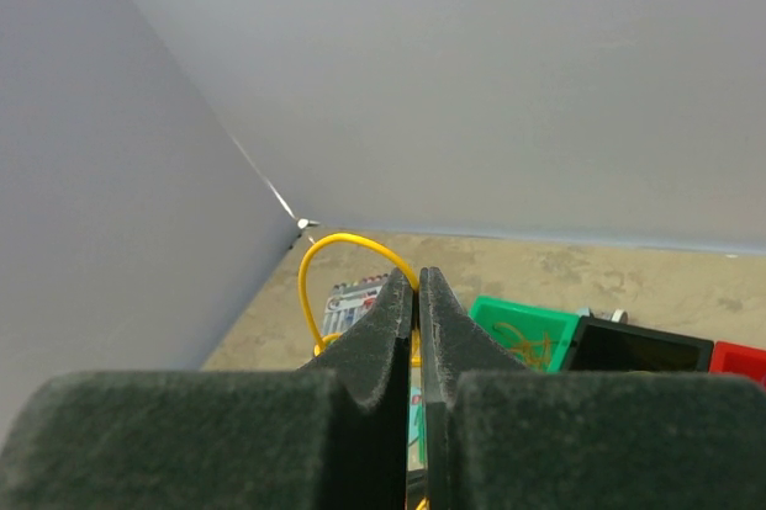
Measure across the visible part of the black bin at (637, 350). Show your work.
True span ≈ 11.9 cm
Edges: (573, 343), (713, 345)
Apparent span = √((713 - 573)² + (345 - 343)²) = 140 px
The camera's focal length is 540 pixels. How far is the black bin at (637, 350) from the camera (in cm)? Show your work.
Depth = focal length · true span / apparent span = 540 · 11.9 / 140 = 45.9 cm
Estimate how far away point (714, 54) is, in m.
0.46
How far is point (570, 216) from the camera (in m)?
0.69
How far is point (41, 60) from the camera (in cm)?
68.2
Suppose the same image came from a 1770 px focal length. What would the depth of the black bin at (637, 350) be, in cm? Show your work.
Depth = focal length · true span / apparent span = 1770 · 11.9 / 140 = 150.4 cm
